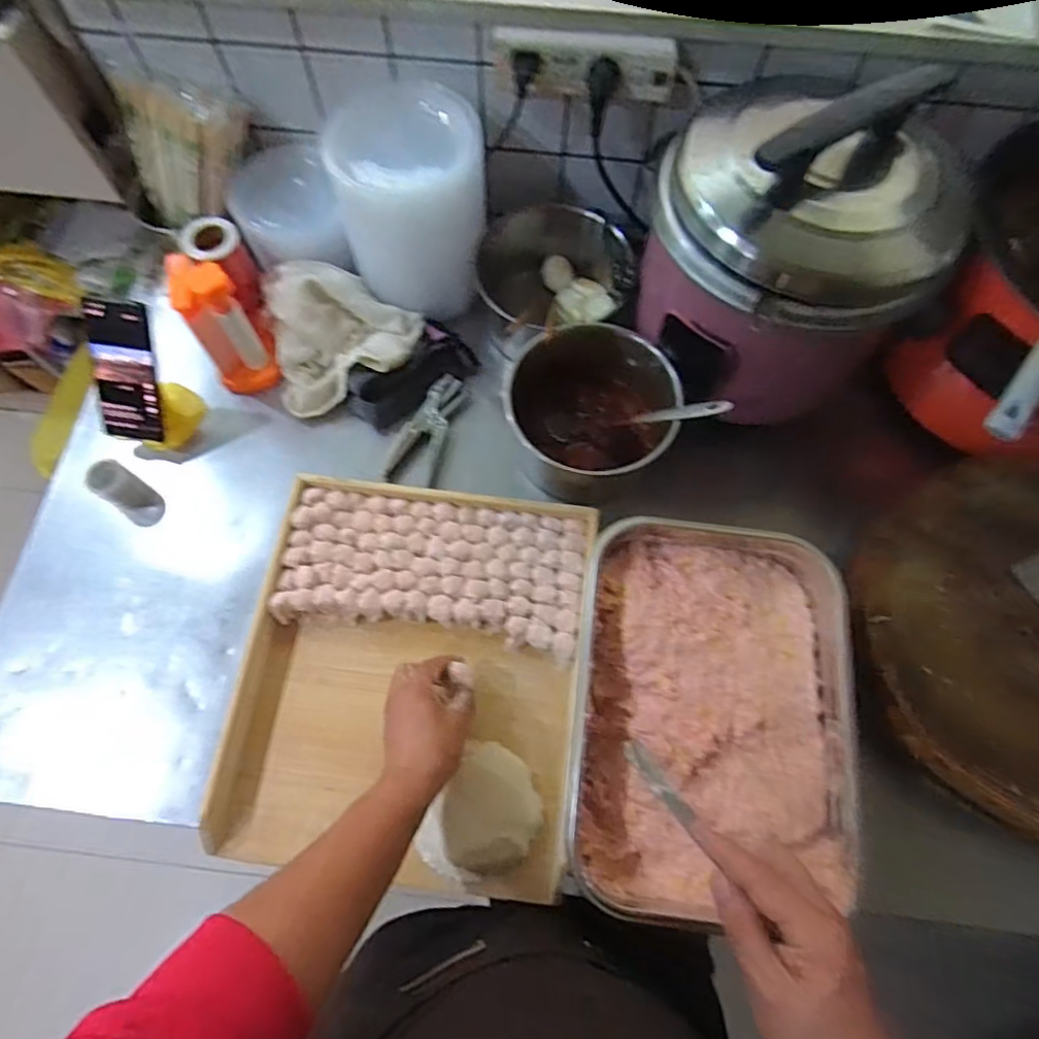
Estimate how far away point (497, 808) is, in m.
0.576
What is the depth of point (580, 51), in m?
0.620
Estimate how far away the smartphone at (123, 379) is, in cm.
70.2
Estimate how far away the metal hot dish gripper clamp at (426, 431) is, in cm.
76.5
